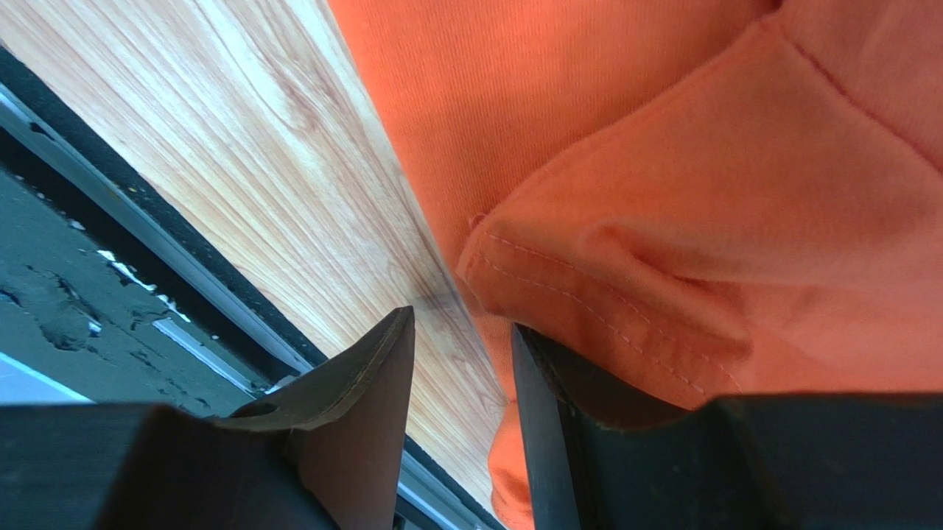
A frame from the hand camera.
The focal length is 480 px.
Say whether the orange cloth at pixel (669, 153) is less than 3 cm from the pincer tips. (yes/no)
No
